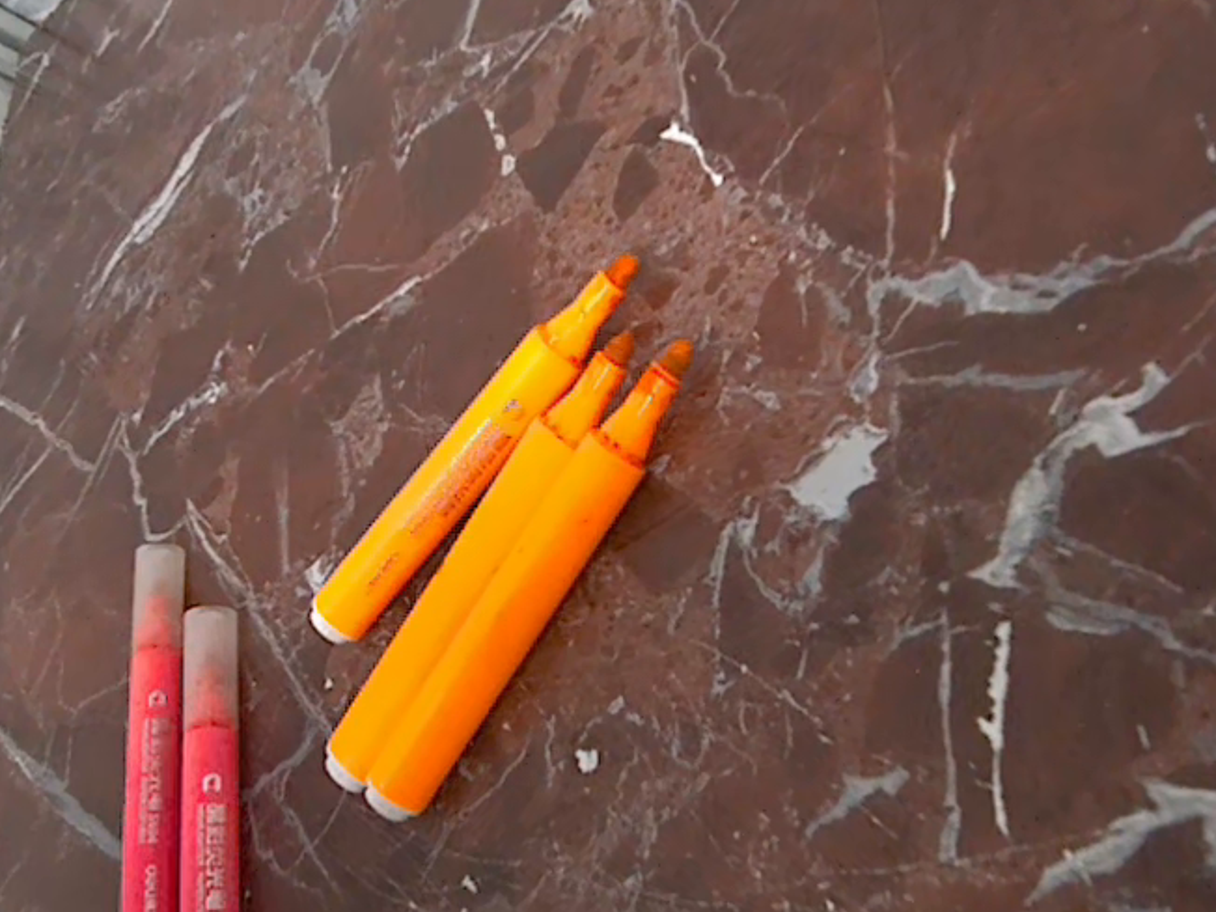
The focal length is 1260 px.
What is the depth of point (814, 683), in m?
0.23
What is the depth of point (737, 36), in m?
0.29
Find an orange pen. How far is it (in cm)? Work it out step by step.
Position in the image: (539, 370)
Edges: (324, 634), (632, 257)
Apparent size = sqrt((632 - 324)^2 + (634 - 257)^2) = 487 px
True size: about 12.1 cm
Depth = focal length * true size / apparent size = 1260 * 12.1 / 487 = 31.3 cm
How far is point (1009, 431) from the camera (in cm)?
21.7
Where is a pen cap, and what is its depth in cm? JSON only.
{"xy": [204, 618], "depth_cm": 37.9}
